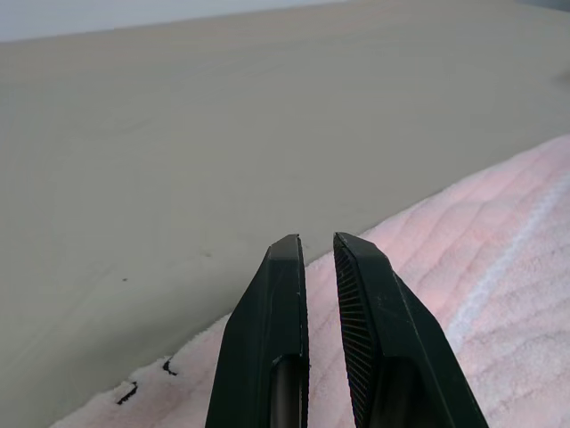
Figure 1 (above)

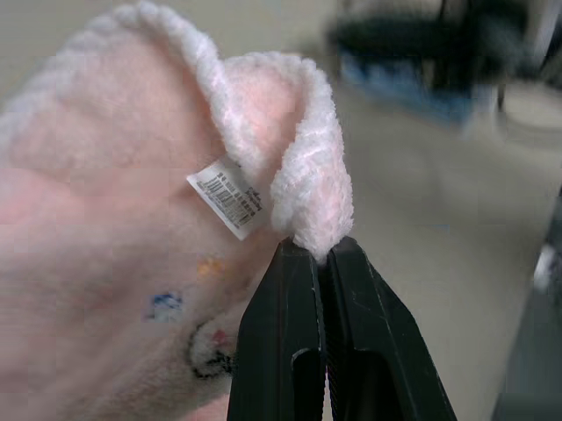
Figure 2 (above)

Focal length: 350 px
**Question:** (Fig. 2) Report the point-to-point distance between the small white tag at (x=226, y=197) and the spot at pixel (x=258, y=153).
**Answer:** Approx. 2.1 centimeters.

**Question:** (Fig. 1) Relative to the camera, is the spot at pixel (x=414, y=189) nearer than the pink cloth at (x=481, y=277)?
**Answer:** Nope.

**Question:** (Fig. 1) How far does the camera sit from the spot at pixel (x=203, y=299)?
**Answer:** Approx. 16.5 centimeters.

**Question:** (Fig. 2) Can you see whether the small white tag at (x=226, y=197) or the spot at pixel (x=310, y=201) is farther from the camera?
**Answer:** The small white tag at (x=226, y=197).

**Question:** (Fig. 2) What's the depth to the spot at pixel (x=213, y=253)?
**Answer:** Approx. 12.2 centimeters.

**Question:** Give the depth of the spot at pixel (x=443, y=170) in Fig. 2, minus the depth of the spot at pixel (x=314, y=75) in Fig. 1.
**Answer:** -5.4 centimeters.

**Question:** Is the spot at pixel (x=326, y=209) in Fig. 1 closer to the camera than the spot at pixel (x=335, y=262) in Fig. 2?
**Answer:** Nope.

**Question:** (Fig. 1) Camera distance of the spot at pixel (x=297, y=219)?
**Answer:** Approx. 20.7 centimeters.

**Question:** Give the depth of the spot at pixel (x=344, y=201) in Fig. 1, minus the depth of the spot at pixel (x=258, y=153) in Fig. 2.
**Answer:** 11.8 centimeters.

